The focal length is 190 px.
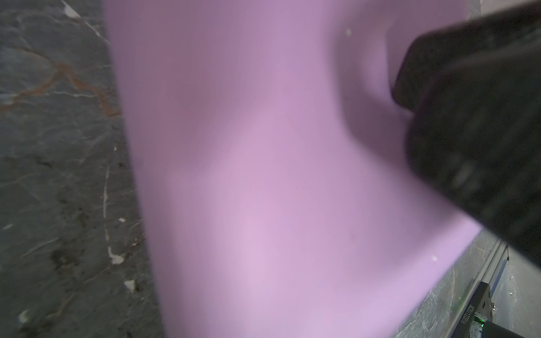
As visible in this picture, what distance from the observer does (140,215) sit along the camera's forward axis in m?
0.084

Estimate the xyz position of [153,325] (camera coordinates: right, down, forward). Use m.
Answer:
(-0.053, 0.070, 0.085)

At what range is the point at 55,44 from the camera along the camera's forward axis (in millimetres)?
71

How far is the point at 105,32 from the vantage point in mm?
79

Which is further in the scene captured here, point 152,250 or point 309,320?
point 152,250

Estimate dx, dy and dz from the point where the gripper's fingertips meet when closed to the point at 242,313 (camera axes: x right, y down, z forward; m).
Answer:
(-0.006, -0.016, -0.048)

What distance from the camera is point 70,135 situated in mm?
73

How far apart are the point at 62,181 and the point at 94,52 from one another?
0.050m

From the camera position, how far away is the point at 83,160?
75 millimetres

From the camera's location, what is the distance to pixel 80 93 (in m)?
0.075

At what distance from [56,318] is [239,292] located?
79 mm

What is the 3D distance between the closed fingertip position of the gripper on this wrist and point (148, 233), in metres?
0.058

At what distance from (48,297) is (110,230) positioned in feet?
0.086

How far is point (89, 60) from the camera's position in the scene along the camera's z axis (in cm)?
7.6

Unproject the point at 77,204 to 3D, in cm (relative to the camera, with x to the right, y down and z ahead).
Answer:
(-7.5, 1.6, 7.3)

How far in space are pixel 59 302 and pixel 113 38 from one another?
0.325 ft

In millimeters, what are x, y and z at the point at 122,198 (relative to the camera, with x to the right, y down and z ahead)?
(-63, 15, 81)

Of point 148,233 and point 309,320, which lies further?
point 148,233

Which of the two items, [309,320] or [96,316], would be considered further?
[96,316]

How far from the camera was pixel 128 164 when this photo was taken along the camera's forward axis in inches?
3.22

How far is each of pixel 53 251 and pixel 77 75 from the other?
6.3cm

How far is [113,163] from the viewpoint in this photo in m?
0.079

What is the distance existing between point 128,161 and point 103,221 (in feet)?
0.079
